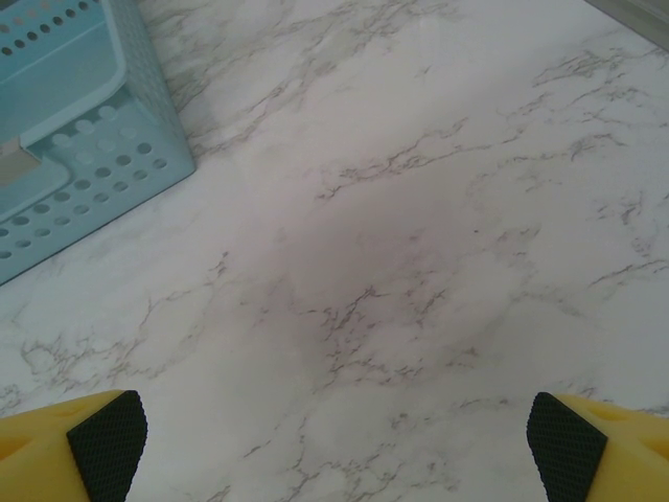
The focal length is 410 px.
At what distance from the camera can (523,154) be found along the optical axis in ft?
0.712

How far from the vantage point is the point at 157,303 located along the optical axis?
0.796 ft

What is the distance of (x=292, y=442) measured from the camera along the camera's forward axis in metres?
0.186

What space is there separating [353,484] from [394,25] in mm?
288

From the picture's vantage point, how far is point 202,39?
0.356 m

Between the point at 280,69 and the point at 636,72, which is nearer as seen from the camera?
the point at 636,72

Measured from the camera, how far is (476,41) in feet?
0.863

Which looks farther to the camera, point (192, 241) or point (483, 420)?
point (192, 241)

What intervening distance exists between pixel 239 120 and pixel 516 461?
26.2 centimetres

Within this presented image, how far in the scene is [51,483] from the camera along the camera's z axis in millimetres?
66

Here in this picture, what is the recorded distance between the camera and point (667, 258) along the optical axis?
6.88 inches

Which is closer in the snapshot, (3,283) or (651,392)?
(651,392)

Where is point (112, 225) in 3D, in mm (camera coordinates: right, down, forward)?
(-154, -20, 284)

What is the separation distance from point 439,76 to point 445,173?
0.075m

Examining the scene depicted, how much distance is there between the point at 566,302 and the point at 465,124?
0.374 feet

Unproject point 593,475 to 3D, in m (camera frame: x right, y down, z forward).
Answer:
(0.045, 0.039, 0.072)

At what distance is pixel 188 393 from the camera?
0.211 metres
